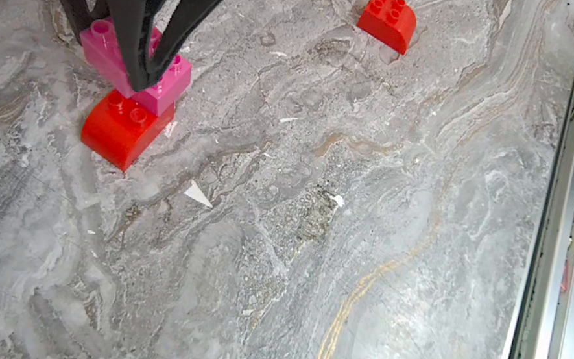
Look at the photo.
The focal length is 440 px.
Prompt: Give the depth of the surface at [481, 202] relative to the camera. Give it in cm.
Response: Roughly 32.2 centimeters

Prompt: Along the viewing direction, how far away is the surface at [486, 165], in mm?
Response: Roughly 337 millimeters

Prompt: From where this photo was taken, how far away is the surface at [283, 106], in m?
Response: Roughly 0.313 meters

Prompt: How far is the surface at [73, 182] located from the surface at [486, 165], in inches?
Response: Roughly 11.4 inches

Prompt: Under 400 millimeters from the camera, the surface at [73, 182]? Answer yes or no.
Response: Yes

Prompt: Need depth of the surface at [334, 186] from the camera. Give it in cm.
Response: Roughly 29.8 centimeters

